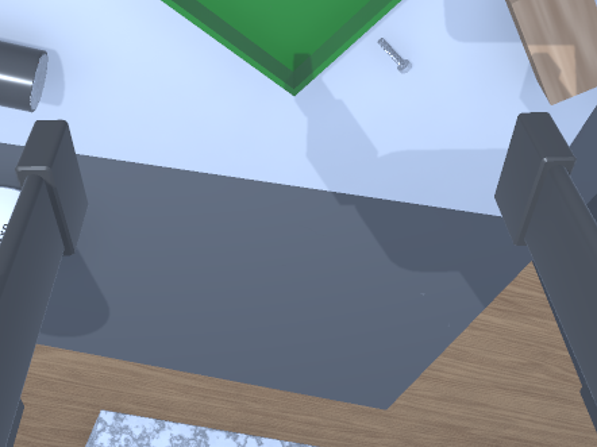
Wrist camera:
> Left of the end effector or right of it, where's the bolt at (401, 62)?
right
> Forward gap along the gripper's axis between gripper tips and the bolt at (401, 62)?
about 18.7 centimeters
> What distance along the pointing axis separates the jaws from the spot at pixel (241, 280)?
about 19.8 centimeters
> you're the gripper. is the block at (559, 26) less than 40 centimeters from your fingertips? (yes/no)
yes
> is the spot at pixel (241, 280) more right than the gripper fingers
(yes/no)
no
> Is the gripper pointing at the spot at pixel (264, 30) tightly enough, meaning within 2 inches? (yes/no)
no
